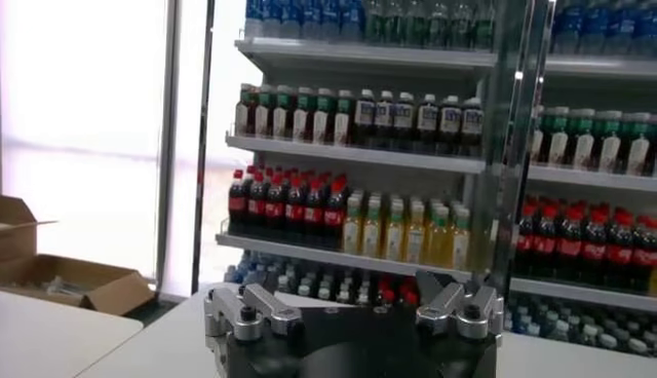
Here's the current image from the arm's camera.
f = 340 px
range to the spot at (279, 45) = 1.14 metres
nearest pick (the spot at (133, 203), the spot at (268, 96)) = The spot at (268, 96)
the spot at (598, 188)/the spot at (92, 308) closer to camera = The spot at (598, 188)
farther one between the spot at (539, 360) and the spot at (123, 300) = The spot at (123, 300)
